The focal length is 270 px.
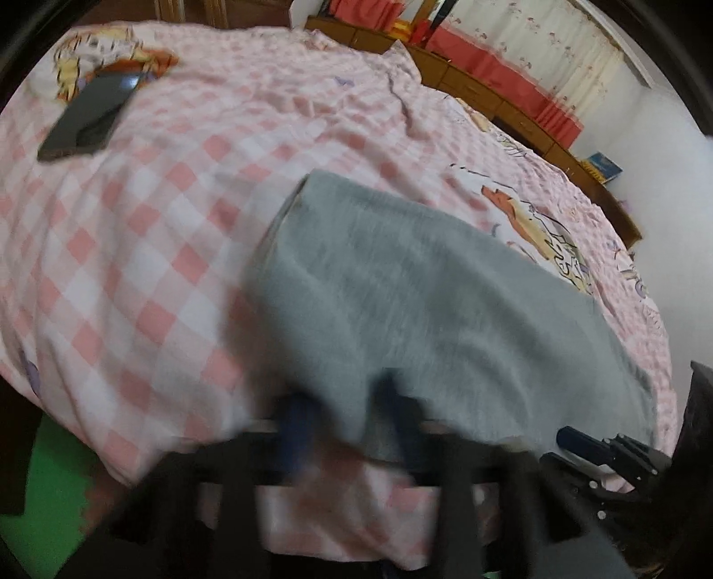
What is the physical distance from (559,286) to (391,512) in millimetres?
233

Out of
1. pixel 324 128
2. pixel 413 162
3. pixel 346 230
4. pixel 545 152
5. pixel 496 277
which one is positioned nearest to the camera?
pixel 346 230

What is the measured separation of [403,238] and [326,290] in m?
0.060

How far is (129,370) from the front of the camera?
0.090 meters

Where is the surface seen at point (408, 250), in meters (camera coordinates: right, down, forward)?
(0.036, -0.030, 0.148)

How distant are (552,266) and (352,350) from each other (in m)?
0.292

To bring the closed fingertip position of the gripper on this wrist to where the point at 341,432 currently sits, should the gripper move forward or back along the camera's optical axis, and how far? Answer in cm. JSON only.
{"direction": "back", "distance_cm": 2.1}

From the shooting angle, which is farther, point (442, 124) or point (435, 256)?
point (442, 124)

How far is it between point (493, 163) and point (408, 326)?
49.0 centimetres

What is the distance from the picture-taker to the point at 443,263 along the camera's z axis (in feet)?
0.497

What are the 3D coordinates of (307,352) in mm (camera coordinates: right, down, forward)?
(-15, 19, 106)

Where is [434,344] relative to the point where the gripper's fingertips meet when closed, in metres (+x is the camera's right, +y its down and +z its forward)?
(0.046, -0.014, 0.004)

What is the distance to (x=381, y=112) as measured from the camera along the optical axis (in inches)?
13.60

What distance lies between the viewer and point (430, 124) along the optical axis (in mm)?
392

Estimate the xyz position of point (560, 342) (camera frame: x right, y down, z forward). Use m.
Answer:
(0.170, 0.030, 0.165)

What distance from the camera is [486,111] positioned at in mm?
1604

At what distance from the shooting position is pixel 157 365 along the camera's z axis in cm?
9.4

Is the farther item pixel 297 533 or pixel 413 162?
pixel 413 162

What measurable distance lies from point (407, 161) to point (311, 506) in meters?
0.330

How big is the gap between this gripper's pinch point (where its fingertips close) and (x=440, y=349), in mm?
51

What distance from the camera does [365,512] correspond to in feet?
0.347

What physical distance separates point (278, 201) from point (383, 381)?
0.107 meters

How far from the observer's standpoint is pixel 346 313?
0.125 metres

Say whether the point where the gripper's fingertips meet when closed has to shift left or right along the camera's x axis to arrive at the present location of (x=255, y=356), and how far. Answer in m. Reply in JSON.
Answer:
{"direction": "left", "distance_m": 0.039}

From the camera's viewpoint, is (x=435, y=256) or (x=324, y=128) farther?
(x=324, y=128)

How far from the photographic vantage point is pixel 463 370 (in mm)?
134

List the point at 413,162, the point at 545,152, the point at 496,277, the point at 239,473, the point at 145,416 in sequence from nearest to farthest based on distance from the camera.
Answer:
1. the point at 239,473
2. the point at 145,416
3. the point at 496,277
4. the point at 413,162
5. the point at 545,152
